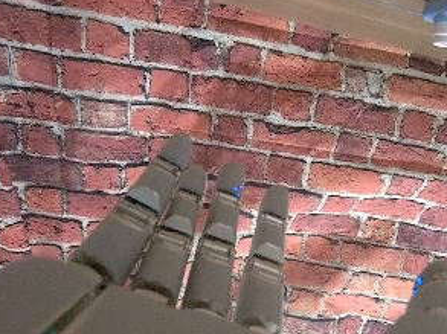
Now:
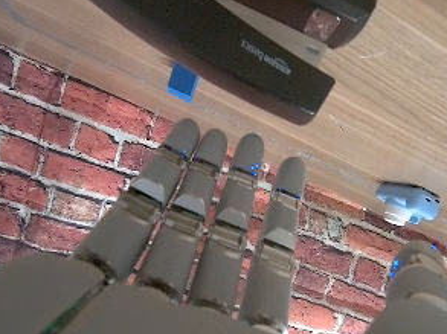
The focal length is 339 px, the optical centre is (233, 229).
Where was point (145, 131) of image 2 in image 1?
[154, 13]
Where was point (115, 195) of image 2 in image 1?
[138, 94]
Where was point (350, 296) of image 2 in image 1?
[396, 155]
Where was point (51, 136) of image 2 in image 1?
[61, 42]
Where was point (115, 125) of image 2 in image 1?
[120, 13]
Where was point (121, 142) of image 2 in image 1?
[131, 32]
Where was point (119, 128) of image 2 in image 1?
[126, 16]
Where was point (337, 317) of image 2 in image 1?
[384, 179]
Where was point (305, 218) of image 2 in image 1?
[341, 78]
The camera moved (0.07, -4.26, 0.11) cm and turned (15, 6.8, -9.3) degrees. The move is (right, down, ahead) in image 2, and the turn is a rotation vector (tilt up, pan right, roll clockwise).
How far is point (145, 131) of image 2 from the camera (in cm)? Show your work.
In image 1: (154, 13)
Lens distortion: small, but non-square pixels can throw off triangulation
Depth by eye ≈ 75.0 cm
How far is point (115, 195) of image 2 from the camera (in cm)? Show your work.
In image 1: (138, 94)
Lens distortion: small, but non-square pixels can throw off triangulation
Depth by eye ≈ 76.6 cm
